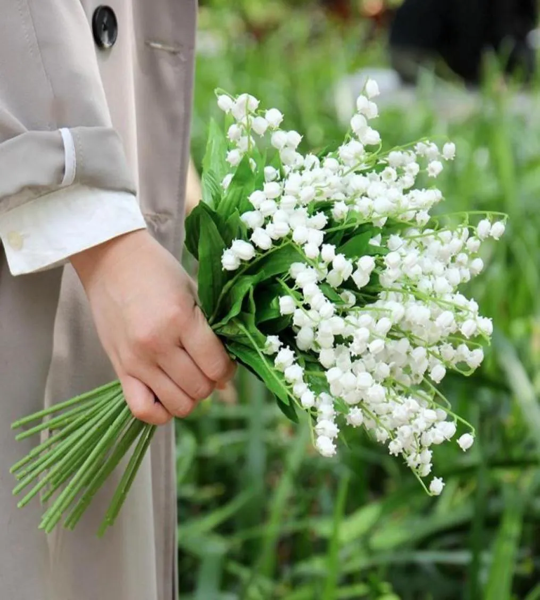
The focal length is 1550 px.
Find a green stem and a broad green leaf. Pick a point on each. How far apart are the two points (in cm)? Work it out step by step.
Green stem: pixel (84, 470), depth: about 104.2 cm
Broad green leaf: pixel (210, 264), depth: about 99.6 cm
Offset in the image plane: about 16.3 cm
Depth offset = 104.2 - 99.6 = 4.6 cm
Straight-line distance = sqrt(offset in the image plane^2 + depth offset^2) = sqrt(16.3^2 + 4.6^2) = 16.9 cm
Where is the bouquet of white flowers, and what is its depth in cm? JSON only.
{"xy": [308, 299], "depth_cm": 94.4}
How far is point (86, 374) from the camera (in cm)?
108.4
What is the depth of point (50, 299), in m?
1.043
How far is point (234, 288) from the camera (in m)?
0.991
